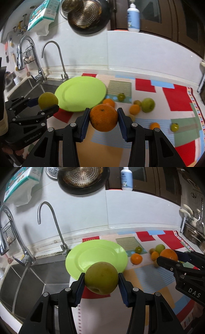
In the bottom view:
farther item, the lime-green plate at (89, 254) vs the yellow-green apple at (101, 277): the lime-green plate
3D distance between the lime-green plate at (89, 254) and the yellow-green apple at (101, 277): 21.9 centimeters
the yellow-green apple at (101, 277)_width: 4.6 centimeters
